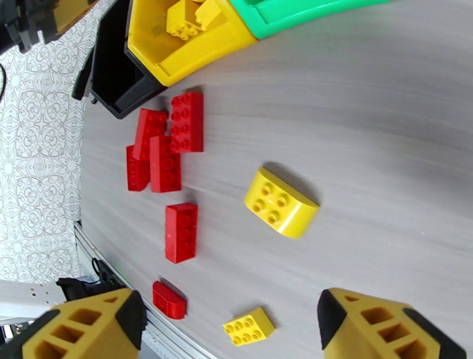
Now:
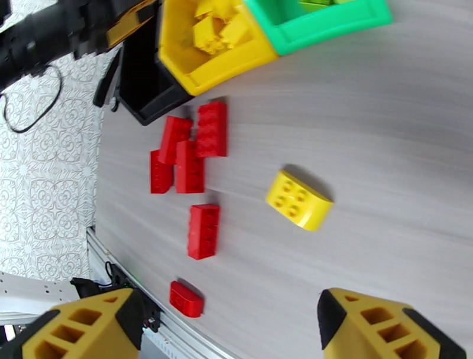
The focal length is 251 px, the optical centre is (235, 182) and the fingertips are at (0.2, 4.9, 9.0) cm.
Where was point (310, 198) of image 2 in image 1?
[292, 203]
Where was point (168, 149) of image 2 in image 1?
[142, 144]
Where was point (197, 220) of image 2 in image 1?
[172, 222]
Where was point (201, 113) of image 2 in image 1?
[175, 105]
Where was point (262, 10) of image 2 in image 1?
out of view
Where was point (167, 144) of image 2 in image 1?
[141, 140]
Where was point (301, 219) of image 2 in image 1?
[281, 225]
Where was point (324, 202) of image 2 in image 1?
[308, 207]
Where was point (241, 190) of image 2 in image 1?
[219, 189]
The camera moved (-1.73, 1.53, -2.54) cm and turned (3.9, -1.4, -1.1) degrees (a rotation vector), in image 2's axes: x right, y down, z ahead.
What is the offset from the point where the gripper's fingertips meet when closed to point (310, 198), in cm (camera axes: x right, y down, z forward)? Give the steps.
In image 1: (292, 203)
Lens distortion: small
With the camera's turn undone = (292, 203) rotated by (-3.9, 1.4, 1.1) degrees = (298, 222)
Parallax in y = 222 - 198 = 24 px
Pixels from centre = 222 - 182 = 40 px
Depth = (focal length * move down - pixels from centre * move ahead) / parallax = (251 * 1.53 - 40 * (-2.54)) / 24 = (384.03 - (-101.6)) / 24 = 485.63 / 24 = 20.2 cm
Right of the camera: about 6.3 cm
Down from the camera: about 1.4 cm
From the fingertips = (right, down, depth) - fingertips = (6.3, 1.4, 20.2) - (0.2, 4.9, 9.0) = (6.1, -3.5, 11.2) cm
If I closed now, would that point be between the fingertips? no
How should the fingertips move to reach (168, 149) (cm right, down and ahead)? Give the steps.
In image 1: (142, 144)
Lens distortion: too large to triangulate
Depth by eye: about 31.6 cm
Right of the camera: about -8.7 cm
Down from the camera: about -4.3 cm
From the fingertips = (right, down, depth) - fingertips = (-8.7, -4.3, 31.6) - (0.2, 4.9, 9.0) = (-8.9, -9.2, 22.6) cm
If I closed now, would that point be between the fingertips? no
